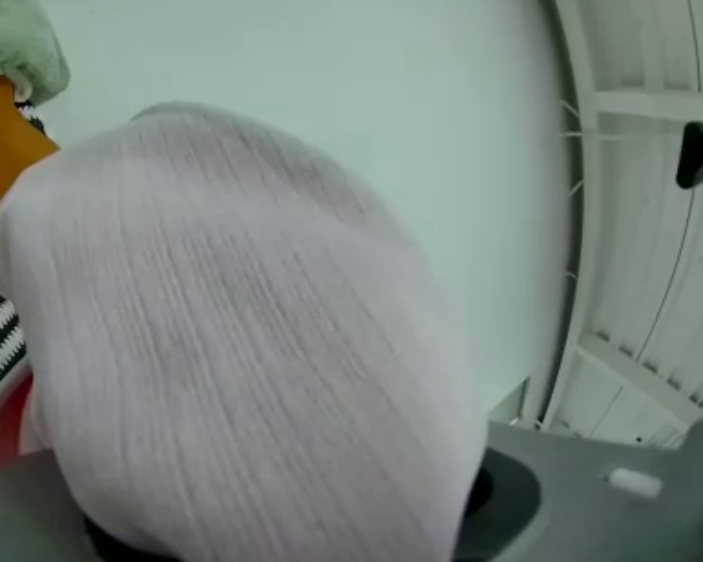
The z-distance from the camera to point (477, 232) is 124.3 centimetres.
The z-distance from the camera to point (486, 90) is 97.9 centimetres.
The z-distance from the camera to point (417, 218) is 105.7 centimetres.
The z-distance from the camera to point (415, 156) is 95.2 centimetres.
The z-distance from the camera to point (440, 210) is 109.5 centimetres.
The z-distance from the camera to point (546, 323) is 204.4 centimetres.
